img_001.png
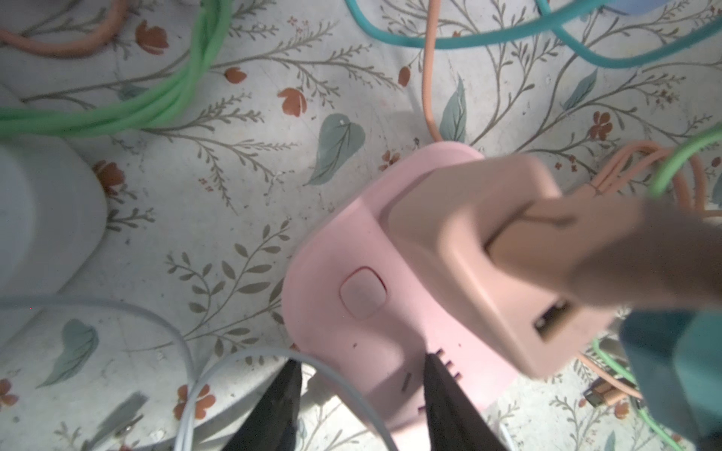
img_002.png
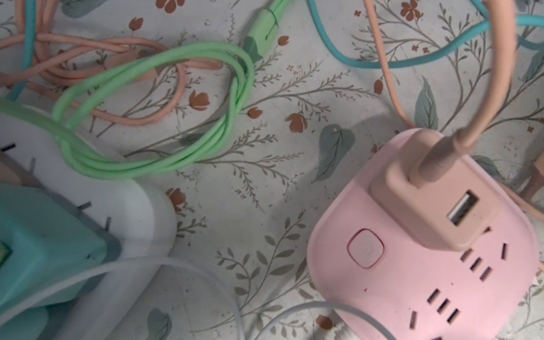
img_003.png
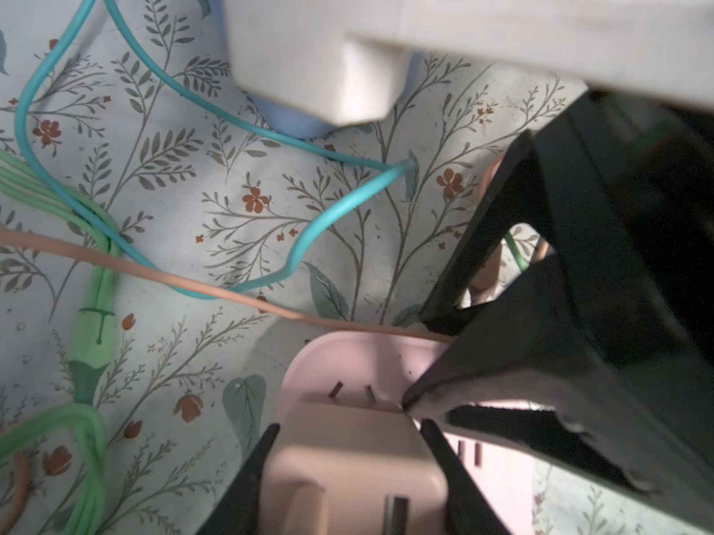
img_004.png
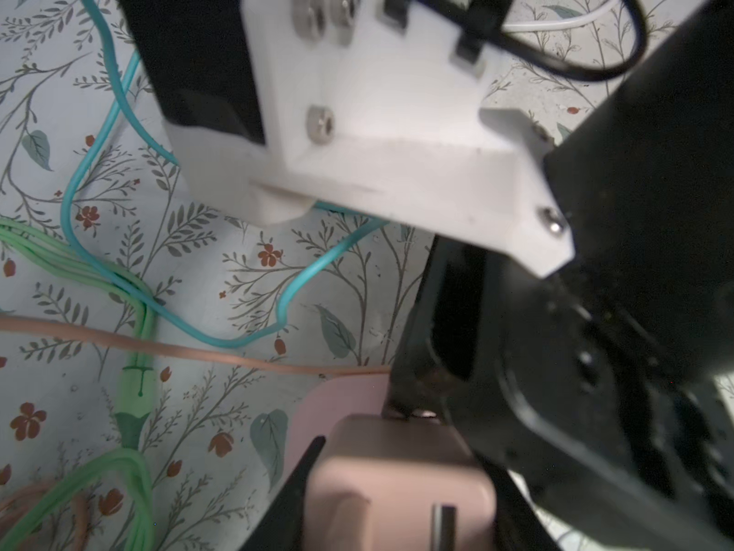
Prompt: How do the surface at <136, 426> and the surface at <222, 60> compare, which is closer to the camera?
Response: The surface at <222, 60>

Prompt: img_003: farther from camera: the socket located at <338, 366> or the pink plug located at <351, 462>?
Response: The socket

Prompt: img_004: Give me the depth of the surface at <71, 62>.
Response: Around 9.3 inches

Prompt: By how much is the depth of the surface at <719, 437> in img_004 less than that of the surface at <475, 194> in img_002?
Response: 2.1 inches

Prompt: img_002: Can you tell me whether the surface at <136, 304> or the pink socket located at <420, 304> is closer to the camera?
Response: The pink socket located at <420, 304>

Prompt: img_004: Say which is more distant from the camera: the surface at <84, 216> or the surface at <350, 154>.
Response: The surface at <84, 216>

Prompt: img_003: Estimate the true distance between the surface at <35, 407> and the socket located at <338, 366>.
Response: Around 5.3 inches

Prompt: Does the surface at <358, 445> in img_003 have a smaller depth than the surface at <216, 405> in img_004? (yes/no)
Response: Yes

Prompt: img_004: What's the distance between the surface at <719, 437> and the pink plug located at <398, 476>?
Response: Around 2.5 inches

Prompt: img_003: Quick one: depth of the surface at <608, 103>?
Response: Around 2.6 inches

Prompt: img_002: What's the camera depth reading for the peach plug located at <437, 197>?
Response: Around 4.3 inches

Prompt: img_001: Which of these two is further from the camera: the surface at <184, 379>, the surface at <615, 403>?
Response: The surface at <615, 403>

